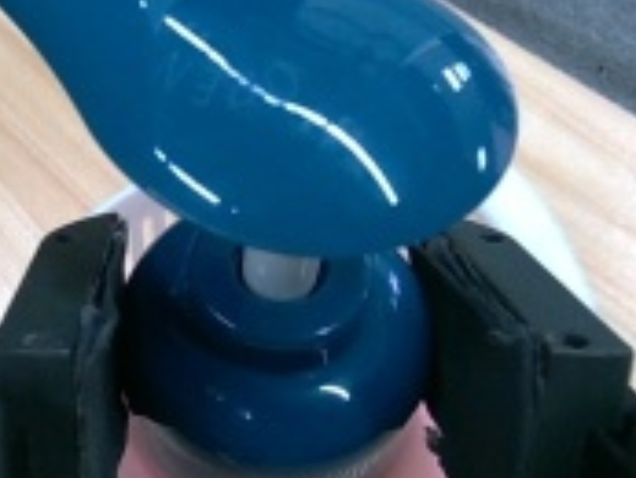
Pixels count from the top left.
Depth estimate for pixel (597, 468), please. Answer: 7.6 centimeters.
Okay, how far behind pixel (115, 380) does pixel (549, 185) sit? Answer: Roughly 24.8 centimeters.
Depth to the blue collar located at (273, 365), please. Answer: It's 7.7 centimeters away.
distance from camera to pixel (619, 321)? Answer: Roughly 29.8 centimeters from the viewpoint.
